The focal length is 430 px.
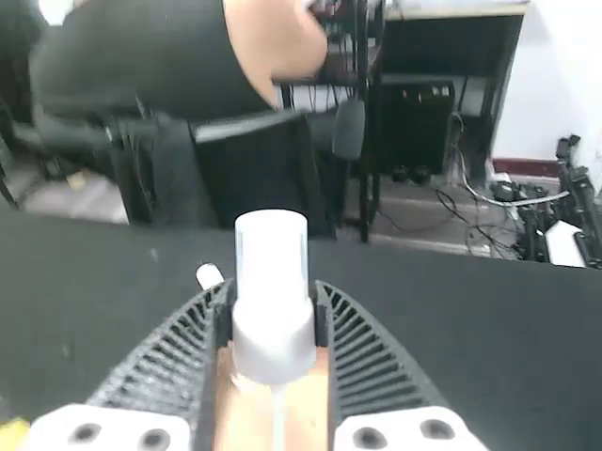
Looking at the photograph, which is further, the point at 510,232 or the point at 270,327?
the point at 510,232

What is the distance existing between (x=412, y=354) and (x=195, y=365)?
1.155 ft

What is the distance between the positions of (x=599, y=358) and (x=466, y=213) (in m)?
1.246

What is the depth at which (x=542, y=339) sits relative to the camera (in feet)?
1.291

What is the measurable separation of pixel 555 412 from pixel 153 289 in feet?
1.377

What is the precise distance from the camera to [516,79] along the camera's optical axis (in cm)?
155.8

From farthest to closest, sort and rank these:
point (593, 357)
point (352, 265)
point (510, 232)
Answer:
1. point (510, 232)
2. point (352, 265)
3. point (593, 357)

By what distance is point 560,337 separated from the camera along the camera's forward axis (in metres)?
0.392

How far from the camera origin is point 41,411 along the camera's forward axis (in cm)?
42.5

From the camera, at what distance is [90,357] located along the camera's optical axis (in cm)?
46.1

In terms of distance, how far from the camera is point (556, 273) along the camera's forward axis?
441 millimetres

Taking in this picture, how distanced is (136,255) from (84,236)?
0.350 ft

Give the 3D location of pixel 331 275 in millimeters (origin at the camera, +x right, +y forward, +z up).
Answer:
(43, 495, -60)

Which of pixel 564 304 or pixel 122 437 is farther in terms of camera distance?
pixel 564 304

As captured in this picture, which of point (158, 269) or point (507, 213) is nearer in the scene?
point (158, 269)

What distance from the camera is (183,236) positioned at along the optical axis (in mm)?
571

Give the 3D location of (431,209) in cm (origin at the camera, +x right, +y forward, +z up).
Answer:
(51.0, 160.0, 5.1)

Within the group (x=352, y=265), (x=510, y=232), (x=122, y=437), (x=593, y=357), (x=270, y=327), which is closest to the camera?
(x=122, y=437)

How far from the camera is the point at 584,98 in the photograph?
1.394m

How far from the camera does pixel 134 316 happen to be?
0.490 meters

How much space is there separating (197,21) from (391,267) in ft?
1.496

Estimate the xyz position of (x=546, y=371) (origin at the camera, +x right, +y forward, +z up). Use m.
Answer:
(0.218, 0.372, -0.128)

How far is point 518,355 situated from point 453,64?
1.456 meters
